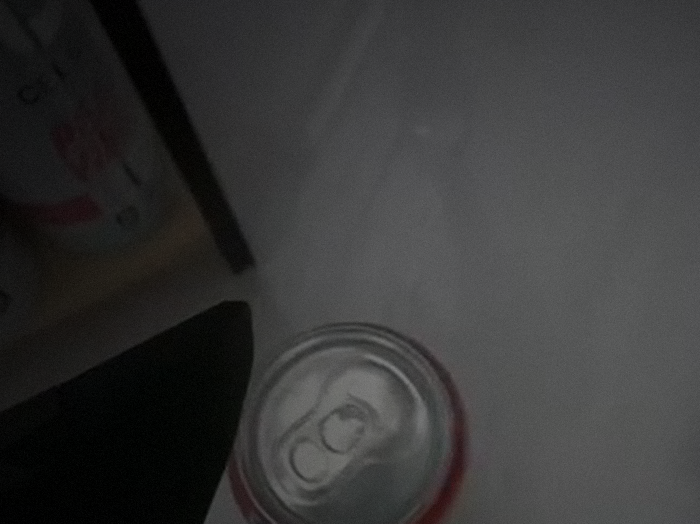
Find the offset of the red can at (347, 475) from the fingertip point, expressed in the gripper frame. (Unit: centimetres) left: 2.8 cm, then down: 6.2 cm, then forward: 3.9 cm
